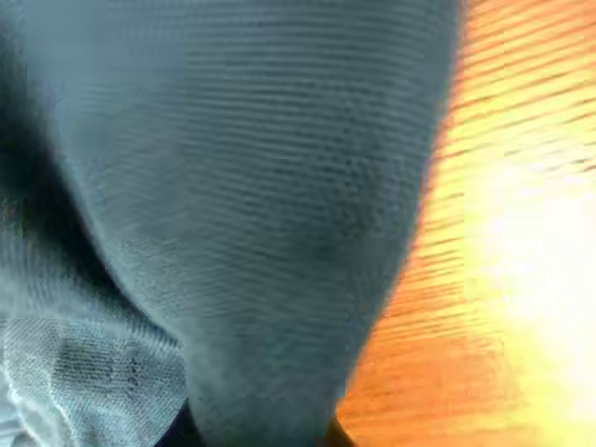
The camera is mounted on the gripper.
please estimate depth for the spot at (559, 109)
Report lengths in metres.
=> 0.097 metres
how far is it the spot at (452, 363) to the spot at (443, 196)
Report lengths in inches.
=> 2.4 inches
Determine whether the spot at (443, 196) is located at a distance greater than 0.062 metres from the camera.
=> Yes
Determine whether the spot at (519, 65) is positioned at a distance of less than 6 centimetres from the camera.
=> No
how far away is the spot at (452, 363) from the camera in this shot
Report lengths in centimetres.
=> 13.5 centimetres
